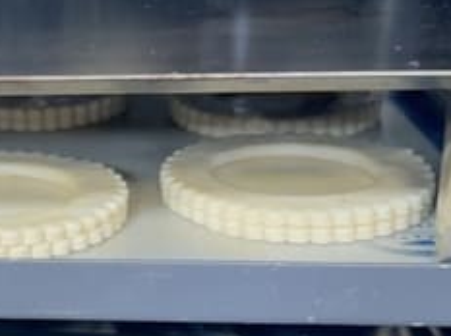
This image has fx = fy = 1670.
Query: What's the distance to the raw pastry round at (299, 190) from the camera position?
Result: 0.652 meters.
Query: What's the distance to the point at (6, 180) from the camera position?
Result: 0.679 meters.
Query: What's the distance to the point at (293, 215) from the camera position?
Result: 0.615 meters.
